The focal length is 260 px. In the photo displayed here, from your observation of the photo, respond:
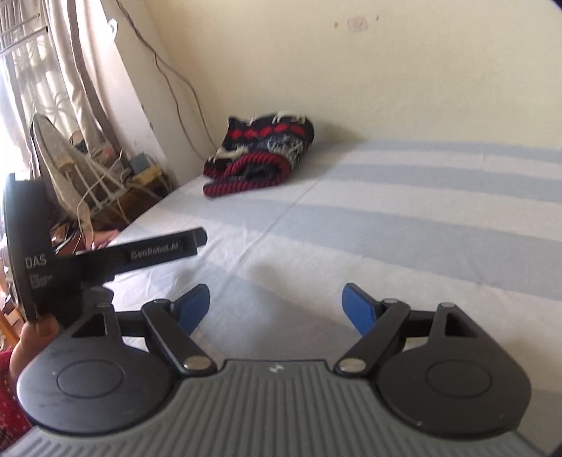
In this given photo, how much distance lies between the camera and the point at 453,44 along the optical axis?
22.1 cm

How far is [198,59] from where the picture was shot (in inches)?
23.26

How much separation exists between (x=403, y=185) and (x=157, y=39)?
2.766 feet

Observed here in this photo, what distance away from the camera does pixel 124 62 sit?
0.58 metres

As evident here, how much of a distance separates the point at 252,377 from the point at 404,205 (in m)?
0.22

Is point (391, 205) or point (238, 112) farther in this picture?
point (238, 112)

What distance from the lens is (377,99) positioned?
14.57 inches

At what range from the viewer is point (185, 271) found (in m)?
0.26

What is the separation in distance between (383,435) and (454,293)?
0.412 feet

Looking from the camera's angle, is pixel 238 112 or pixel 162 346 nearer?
pixel 162 346

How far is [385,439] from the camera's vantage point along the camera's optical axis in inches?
1.36

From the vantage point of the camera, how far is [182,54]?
611 mm

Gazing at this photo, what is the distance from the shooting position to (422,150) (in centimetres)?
32.0

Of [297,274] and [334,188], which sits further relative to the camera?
[334,188]

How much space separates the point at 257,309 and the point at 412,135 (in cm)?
37.0

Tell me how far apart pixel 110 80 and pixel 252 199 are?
30.81 inches

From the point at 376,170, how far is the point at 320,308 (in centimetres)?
22.2

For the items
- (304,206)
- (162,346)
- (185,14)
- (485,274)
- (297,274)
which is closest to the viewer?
(162,346)

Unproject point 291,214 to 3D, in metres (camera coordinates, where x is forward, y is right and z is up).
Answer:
(0.280, 0.022, 0.017)

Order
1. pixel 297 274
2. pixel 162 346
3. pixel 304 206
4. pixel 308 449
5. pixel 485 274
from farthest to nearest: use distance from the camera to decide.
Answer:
1. pixel 304 206
2. pixel 297 274
3. pixel 485 274
4. pixel 162 346
5. pixel 308 449

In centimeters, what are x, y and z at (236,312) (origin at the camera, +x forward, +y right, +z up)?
(18.2, -2.5, -5.9)

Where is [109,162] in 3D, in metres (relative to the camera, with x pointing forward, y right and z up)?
(0.818, -0.601, 0.253)

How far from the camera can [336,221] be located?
239mm
